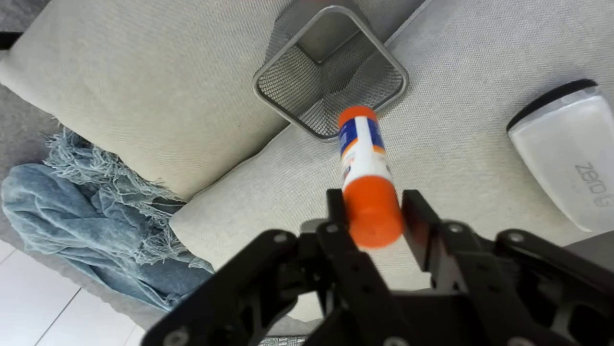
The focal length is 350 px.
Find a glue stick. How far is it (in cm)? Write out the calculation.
Position in the image: (365, 158)
Endpoints: (343, 181), (390, 172)
Span in the image = √((390 − 343)² + (181 − 172)²) = 48 px
Real span ≈ 2.5 cm
Distance = focal length × real span / span in the image = 350 × 2.5 / 48 = 18.2 cm
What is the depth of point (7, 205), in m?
0.788
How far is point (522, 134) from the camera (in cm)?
24.9
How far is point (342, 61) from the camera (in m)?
0.349
